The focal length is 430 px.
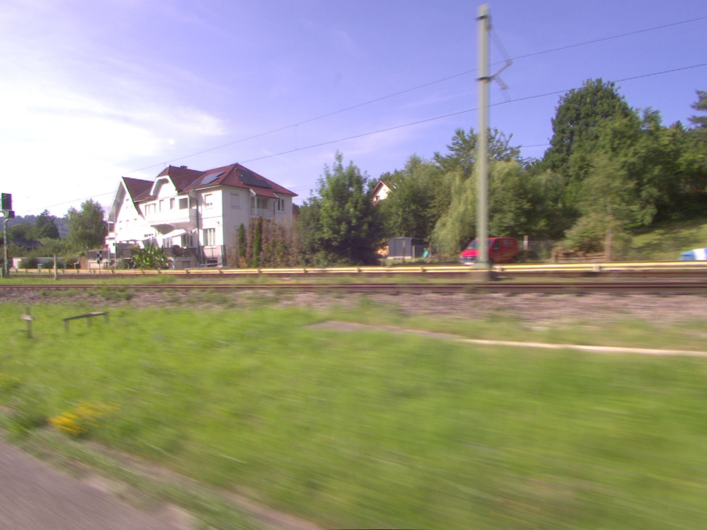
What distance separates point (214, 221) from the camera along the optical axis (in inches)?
1866

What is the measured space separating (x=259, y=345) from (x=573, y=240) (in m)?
21.7

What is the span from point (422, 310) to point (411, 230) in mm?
39838

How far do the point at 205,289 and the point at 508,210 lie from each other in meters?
23.7

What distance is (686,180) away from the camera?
35.0 m

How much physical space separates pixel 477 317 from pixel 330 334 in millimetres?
2786

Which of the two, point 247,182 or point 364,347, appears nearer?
point 364,347

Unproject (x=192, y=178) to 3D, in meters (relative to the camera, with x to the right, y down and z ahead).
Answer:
(-18.80, -9.80, 52.18)

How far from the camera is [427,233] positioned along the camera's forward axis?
45.3 metres

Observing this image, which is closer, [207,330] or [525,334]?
[525,334]

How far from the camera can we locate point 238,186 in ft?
155

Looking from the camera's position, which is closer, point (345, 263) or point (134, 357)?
point (134, 357)

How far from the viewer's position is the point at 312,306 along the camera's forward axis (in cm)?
934

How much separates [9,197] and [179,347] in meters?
39.1

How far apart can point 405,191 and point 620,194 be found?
2148cm

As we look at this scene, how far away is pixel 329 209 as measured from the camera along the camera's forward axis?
94.7ft

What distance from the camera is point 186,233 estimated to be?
5126 cm

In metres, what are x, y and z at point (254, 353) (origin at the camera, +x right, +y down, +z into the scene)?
(-1.32, 1.14, 5.86)

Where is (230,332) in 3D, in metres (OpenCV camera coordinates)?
(-1.94, 1.04, 6.99)

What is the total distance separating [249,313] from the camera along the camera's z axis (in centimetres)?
907

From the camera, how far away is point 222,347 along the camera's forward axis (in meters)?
6.19

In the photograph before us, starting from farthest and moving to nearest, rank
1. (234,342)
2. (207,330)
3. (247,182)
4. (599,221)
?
(247,182), (599,221), (207,330), (234,342)

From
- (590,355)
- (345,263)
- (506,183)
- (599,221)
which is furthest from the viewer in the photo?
(506,183)
